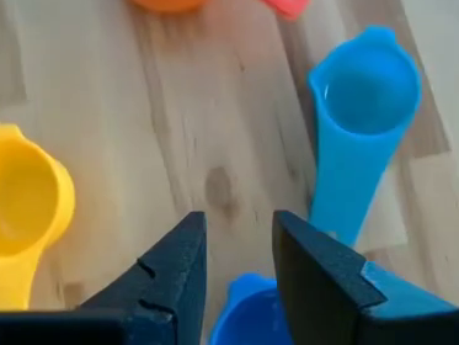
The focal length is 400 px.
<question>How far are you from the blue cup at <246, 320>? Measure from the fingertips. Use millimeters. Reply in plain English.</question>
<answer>Distance from the fingertips to the blue cup at <246, 320>: 128 mm.</answer>
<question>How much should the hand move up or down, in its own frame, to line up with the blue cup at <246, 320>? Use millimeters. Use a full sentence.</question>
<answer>It's 102 mm down in the gripper's frame.</answer>
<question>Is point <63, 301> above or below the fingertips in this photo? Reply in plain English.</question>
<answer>In the photo, point <63, 301> is below the fingertips.</answer>
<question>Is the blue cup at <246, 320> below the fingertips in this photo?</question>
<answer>Yes.</answer>
